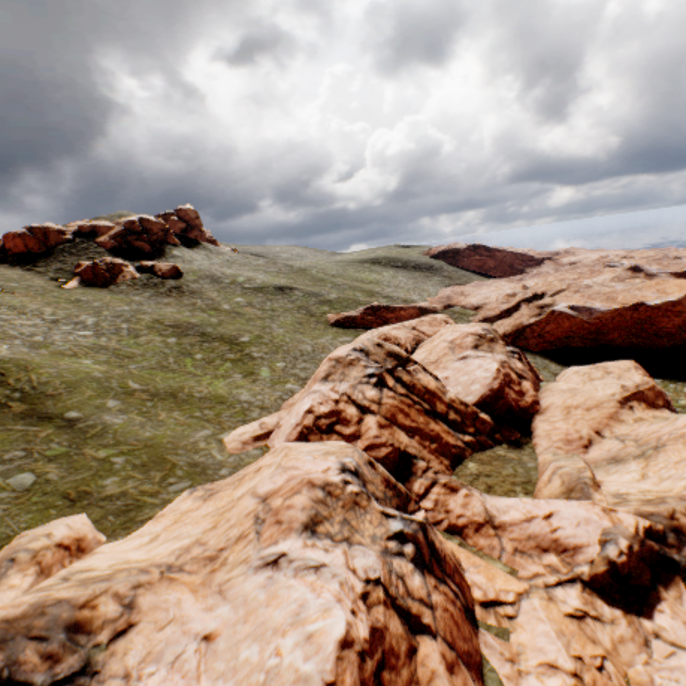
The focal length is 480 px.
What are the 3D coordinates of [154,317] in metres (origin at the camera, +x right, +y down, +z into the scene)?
(-21.14, -3.18, 55.86)

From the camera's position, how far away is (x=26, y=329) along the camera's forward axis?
150 ft

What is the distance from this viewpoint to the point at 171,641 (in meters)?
17.1

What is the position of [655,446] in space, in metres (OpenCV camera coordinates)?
(21.95, 7.12, 32.83)

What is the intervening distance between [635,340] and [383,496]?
2063 inches

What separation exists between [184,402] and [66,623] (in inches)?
832

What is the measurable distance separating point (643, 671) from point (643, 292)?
179ft

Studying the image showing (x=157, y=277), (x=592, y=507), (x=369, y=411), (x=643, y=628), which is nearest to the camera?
(x=643, y=628)

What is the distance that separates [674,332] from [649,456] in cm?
3579

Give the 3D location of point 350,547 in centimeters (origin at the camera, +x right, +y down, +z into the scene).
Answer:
(36, 759, 1884)

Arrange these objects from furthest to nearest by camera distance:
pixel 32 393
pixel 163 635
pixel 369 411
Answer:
pixel 32 393 → pixel 369 411 → pixel 163 635

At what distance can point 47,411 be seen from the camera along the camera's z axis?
111ft

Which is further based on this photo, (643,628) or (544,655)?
(643,628)

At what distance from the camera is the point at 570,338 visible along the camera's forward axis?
193ft

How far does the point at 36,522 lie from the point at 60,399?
1172cm

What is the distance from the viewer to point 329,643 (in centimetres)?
1424

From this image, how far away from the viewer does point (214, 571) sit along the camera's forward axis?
64.6 ft

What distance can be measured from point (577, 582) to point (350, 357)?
2013 cm

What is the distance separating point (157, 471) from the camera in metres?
29.9

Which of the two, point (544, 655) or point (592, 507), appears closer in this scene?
point (544, 655)

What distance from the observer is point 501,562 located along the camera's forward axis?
25907 millimetres

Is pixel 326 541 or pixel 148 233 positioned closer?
pixel 326 541

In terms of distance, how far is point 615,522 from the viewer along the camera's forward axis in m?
25.7
